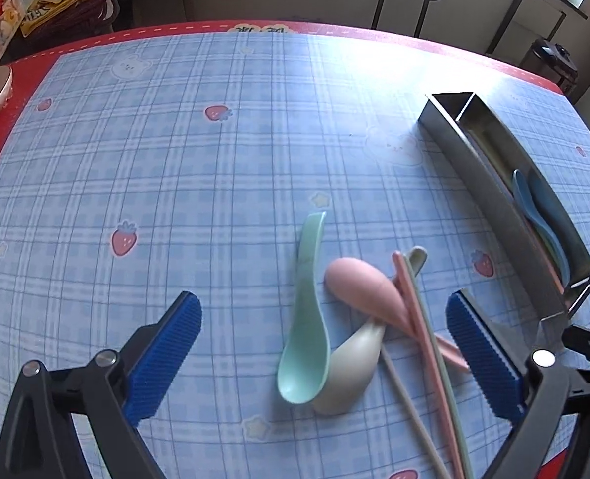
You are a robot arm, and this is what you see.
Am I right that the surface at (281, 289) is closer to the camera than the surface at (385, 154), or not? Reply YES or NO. YES
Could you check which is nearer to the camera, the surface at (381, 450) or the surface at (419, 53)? surface at (381, 450)
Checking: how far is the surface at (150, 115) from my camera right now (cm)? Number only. 29.2
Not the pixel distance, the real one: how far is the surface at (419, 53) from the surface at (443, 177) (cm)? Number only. 26.8
